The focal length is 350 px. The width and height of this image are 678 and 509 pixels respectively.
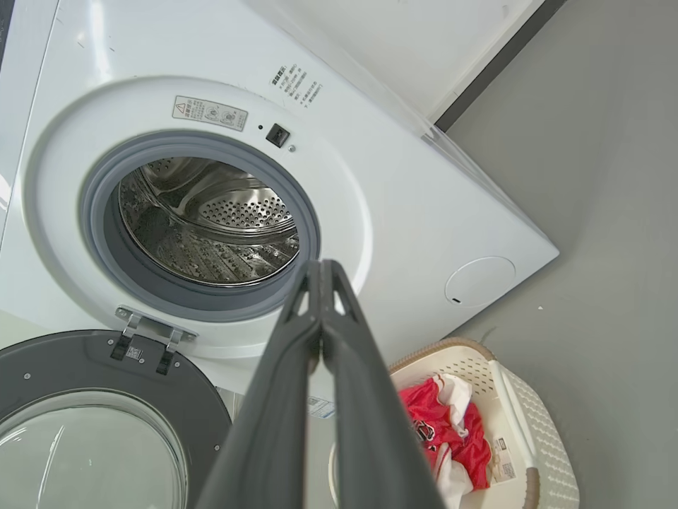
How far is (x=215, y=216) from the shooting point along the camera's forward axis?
2.928 feet

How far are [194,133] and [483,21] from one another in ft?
2.647

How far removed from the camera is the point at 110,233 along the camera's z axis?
501 mm

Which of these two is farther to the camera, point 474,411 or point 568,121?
point 568,121

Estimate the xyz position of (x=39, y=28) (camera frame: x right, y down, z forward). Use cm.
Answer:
(-28.6, -21.7, 30.5)

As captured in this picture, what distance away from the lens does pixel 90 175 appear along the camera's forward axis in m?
0.415

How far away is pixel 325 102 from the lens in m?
0.374

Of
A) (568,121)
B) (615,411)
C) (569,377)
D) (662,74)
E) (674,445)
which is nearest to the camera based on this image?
(674,445)

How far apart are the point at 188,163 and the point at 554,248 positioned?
744 millimetres

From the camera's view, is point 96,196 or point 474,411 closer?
point 96,196

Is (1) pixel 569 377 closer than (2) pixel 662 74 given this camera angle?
Yes

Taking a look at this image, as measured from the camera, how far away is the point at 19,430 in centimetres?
42.0

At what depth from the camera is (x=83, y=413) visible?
46.7 cm

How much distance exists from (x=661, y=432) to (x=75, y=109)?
74.3 centimetres

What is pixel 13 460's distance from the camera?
410mm

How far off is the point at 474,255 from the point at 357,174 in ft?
0.760

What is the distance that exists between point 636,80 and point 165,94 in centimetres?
74.8

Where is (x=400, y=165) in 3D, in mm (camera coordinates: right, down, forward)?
(72, -107, 431)

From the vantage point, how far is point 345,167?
1.410 feet

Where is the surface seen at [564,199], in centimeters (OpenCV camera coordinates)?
(38.9, -9.5, 63.1)

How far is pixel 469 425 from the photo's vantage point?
54.8 cm

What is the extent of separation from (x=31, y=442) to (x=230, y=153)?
46.2cm

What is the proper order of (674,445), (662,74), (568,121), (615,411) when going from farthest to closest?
(568,121)
(662,74)
(615,411)
(674,445)
